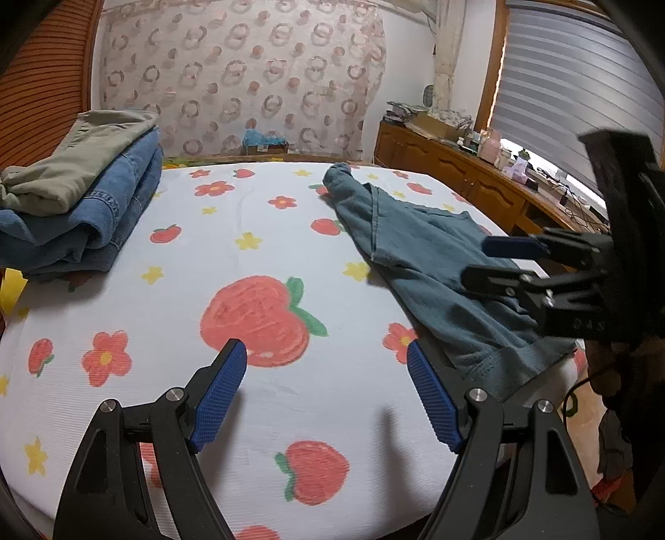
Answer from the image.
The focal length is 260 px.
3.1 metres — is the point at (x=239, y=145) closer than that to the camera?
Yep

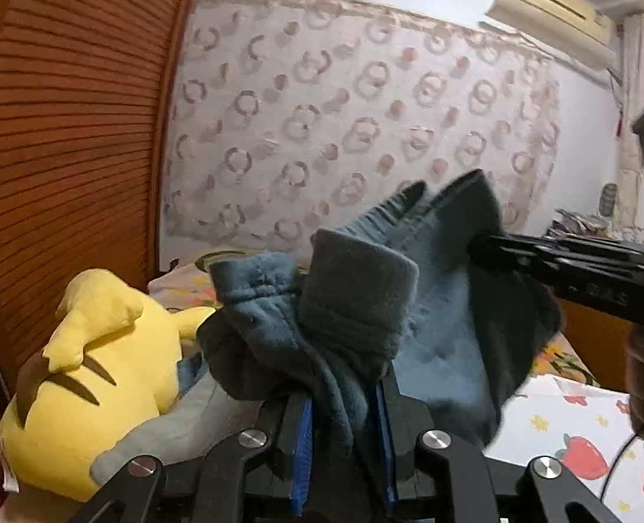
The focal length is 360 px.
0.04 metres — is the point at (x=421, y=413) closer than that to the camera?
Nope

